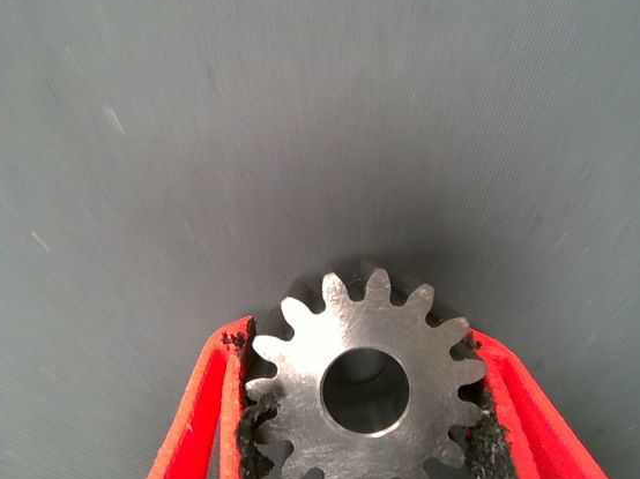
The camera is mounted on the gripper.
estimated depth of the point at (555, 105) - 104mm
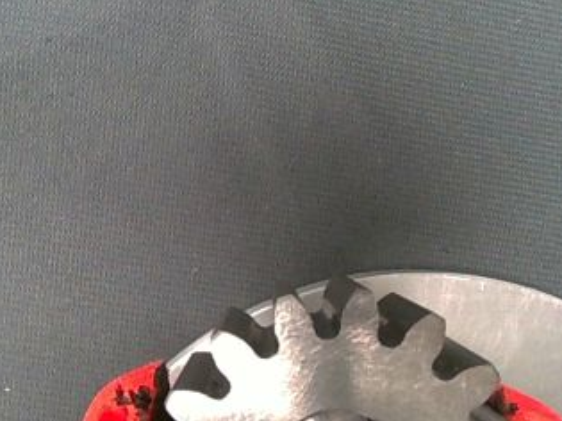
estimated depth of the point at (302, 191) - 128mm
